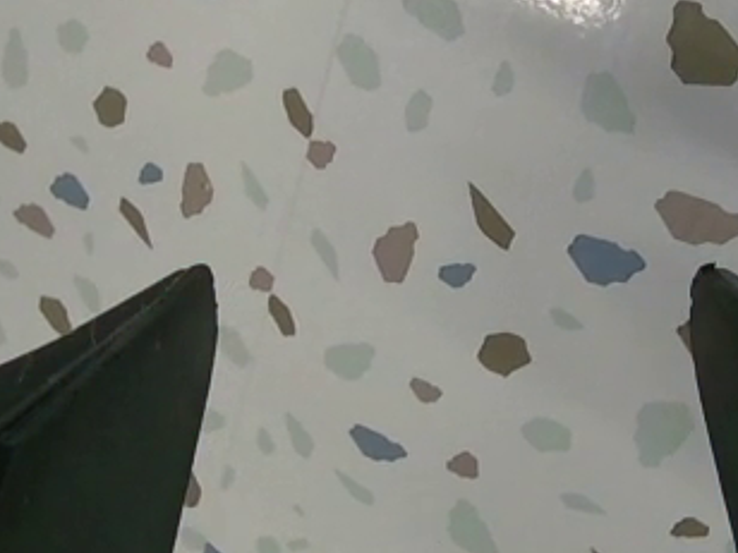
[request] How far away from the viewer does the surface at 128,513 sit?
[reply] 115 millimetres
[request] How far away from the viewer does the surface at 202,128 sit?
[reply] 279 millimetres
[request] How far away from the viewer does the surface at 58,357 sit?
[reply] 109 millimetres
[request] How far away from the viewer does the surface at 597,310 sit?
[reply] 227 millimetres
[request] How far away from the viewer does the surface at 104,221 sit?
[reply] 322 millimetres
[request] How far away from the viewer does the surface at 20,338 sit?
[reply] 380 millimetres
